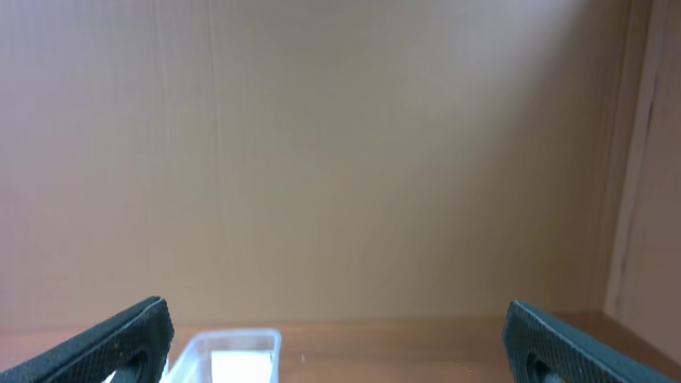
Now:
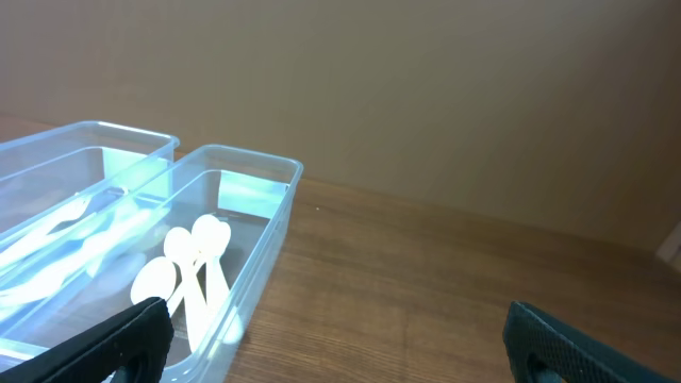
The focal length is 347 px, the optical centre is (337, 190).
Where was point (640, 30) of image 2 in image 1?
[512, 152]
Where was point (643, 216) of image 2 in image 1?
[579, 282]
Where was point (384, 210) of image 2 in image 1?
[362, 338]
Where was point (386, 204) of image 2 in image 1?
[363, 331]
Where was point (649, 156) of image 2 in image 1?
[561, 235]
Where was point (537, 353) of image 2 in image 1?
on the gripper
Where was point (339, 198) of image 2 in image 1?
[321, 337]
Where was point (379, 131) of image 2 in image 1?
[340, 268]
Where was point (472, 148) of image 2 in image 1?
[422, 263]
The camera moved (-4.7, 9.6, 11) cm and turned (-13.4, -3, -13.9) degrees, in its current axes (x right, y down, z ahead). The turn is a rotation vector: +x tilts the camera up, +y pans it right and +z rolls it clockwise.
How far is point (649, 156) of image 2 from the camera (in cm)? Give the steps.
Same point in image 1: (561, 235)
Lens distortion: small
With the camera's turn undone = (561, 235) rotated by (13.4, 3, 13.9) degrees = (574, 210)
Parallax in x = 574 - 649 = -75 px
Pixels from centre = 574 - 337 = 237 px
Depth = (focal length * move right - pixels from centre * move ahead) / parallax = (347 * (-4.7) - 237 * 11) / (-75) = (-1630.9 - 2607) / (-75) = -4237.9 / (-75) = 56.5 cm
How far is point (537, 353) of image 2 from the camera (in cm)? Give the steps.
Same point in image 1: it moves with the camera, so can't triangulate
Depth by eye ~ 8.0 cm
